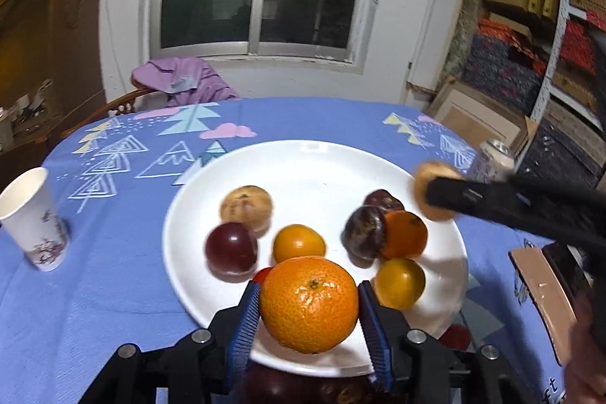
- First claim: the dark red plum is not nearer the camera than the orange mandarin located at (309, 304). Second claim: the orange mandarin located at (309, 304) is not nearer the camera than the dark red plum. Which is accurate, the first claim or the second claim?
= the first claim
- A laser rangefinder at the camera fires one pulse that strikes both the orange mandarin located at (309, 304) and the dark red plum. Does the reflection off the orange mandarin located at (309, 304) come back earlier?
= yes
